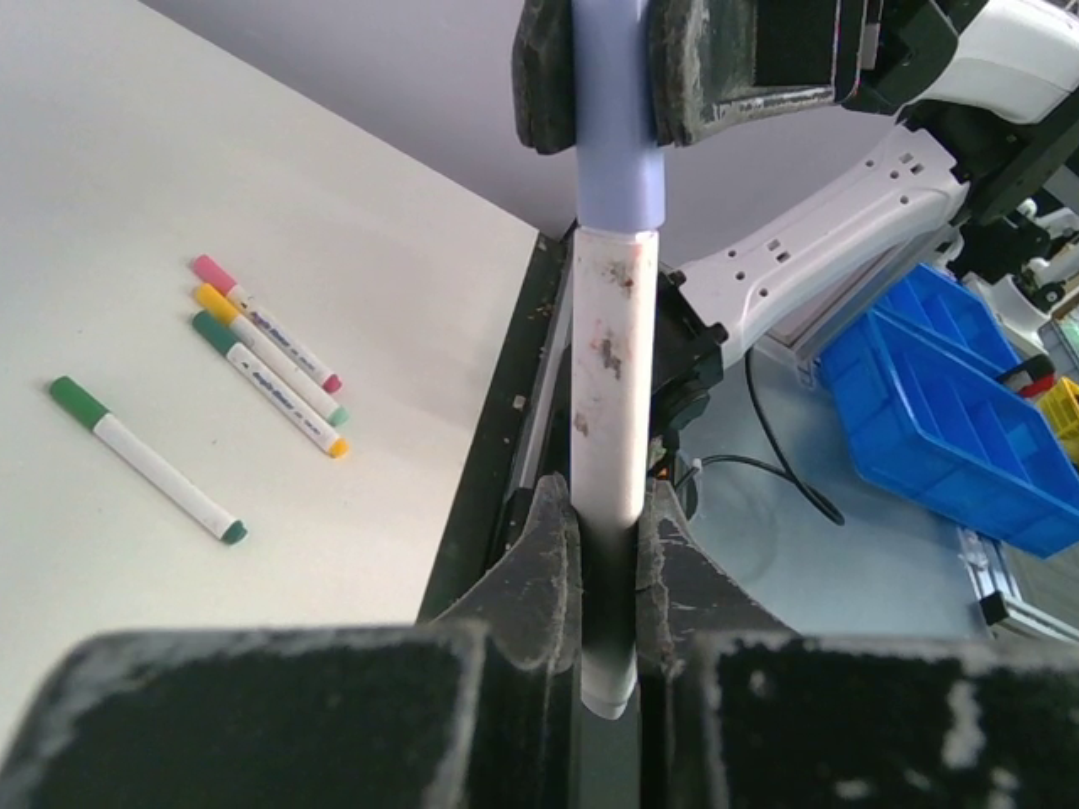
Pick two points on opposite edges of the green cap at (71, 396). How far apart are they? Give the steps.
Actual size ≈ 3.1 cm
Edge pixels: (54, 381), (100, 421)
Size in the image = sqrt((100 - 54)^2 + (421 - 381)^2) = 61 px
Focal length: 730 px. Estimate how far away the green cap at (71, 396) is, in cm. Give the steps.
Distance from the camera = focal length * actual size / size in the image = 730 * 3.1 / 61 = 37.1 cm
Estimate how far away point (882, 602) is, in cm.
65.5
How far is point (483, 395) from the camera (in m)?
0.538
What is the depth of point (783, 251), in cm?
46.5
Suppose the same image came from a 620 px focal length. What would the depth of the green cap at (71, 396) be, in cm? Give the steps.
Distance from the camera = focal length * actual size / size in the image = 620 * 3.1 / 61 = 31.5 cm
